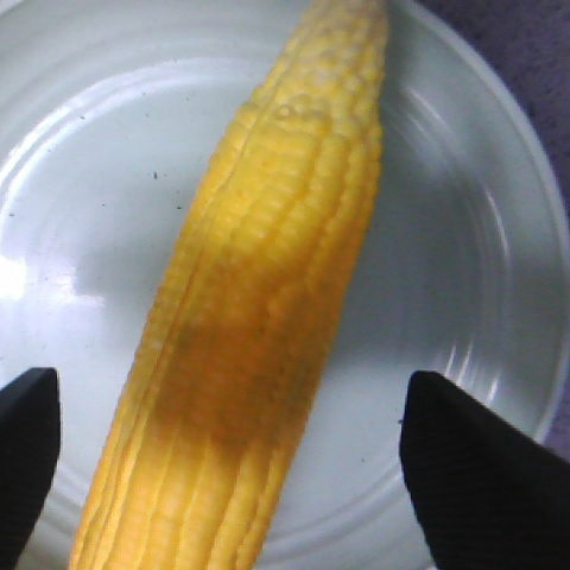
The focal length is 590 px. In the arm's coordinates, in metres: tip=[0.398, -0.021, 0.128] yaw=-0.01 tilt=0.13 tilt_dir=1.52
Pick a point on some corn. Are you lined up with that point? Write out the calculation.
Corn: at (209, 422)
Where the gripper would land: (237, 388)
Error right in the picture ≈ -0.006 m
Error up in the picture ≈ -0.008 m
Picture right, in the arm's axes = (cos(yaw), sin(yaw)) = (cos(-0.01), sin(-0.01)) = (1.000, -0.010)
Picture up, in the arm's axes = (-sin(yaw), cos(yaw)) = (0.010, 1.000)
Move = error right * picture right + error up * picture up = -0.006 * (1.000, -0.010) + (-0.008) * (0.010, 1.000) = (-0.006, -0.008) m
Target = tip + move = (0.398, -0.021) + (-0.006, -0.008) = (0.392, -0.029) m
Length of the move = sqrt((-0.006)^2 + (-0.008)^2) = 0.010 m
Lined up (within 0.02 m)? 0.010 < 0.02, so yes
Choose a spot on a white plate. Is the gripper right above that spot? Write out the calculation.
White plate: at (32, 166)
Where the gripper would land: (237, 388)
Error right in the picture ≈ -0.059 m
Error up in the picture ≈ 0.043 m
Picture right, in the arm's axes = (cos(yaw), sin(yaw)) = (cos(-0.01), sin(-0.01)) = (1.000, -0.010)
Picture up, in the arm's axes = (-sin(yaw), cos(yaw)) = (0.010, 1.000)
Move = error right * picture right + error up * picture up = -0.059 * (1.000, -0.010) + 0.043 * (0.010, 1.000) = (-0.059, 0.044) m
Target = tip + move = (0.398, -0.021) + (-0.059, 0.044) = (0.339, 0.023) m
Length of the move = sqrt((-0.059)^2 + 0.044^2) = 0.074 m
Lined up (within 0.02 m)? 0.074 >= 0.02, so no
